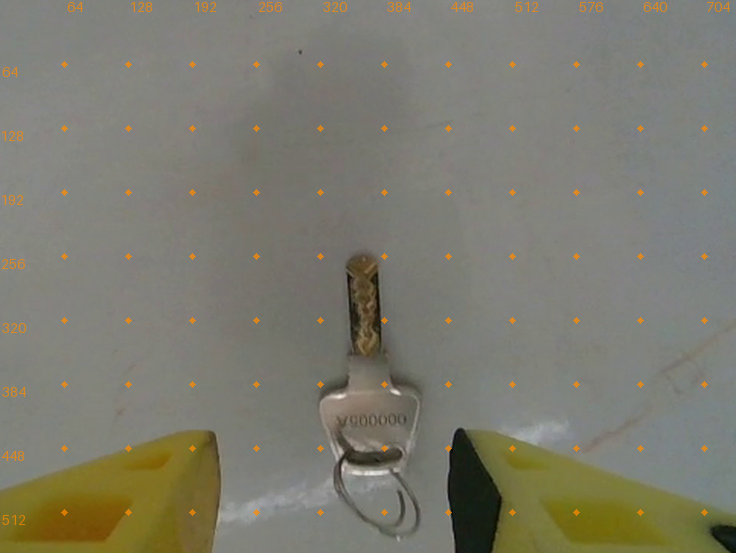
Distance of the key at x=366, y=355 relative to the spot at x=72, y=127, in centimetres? 8.2 centimetres.
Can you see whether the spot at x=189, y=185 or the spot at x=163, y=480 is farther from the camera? The spot at x=189, y=185.
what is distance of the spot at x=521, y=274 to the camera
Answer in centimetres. 13.7 centimetres.
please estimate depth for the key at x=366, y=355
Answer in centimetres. 14.0 centimetres.
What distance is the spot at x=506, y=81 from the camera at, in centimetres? 12.4 centimetres.
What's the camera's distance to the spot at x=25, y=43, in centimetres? 11.6 centimetres.
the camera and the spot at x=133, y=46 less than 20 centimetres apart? Yes.
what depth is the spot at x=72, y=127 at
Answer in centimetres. 12.2 centimetres.
